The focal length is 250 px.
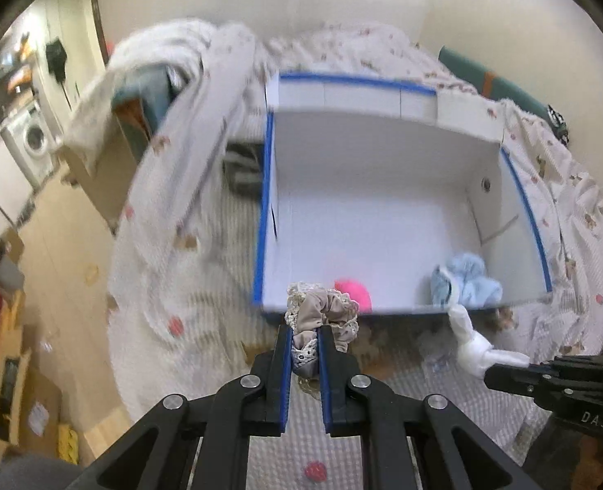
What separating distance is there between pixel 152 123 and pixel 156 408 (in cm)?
52.4

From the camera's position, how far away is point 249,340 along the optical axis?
0.262 meters

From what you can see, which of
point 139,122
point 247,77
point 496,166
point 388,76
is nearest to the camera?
point 496,166

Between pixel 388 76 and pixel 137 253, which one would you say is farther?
pixel 388 76

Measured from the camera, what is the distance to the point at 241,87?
617 mm

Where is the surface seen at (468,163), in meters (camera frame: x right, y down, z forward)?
(0.259, -0.133, 0.319)

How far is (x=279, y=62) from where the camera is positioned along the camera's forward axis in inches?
34.20

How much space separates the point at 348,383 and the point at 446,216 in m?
0.360

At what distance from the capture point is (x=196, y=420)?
5.9 cm

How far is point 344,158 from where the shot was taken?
1.112 feet

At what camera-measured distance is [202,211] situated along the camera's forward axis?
374 millimetres

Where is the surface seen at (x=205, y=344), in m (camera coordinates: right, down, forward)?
(-0.111, 0.113, 0.259)

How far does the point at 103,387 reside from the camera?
1.987ft

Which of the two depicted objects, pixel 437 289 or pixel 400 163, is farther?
pixel 400 163

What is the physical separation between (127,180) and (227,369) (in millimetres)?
707

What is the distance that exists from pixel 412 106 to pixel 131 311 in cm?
62.8

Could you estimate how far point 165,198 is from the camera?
0.359 meters

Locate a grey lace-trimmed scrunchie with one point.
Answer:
(324, 310)
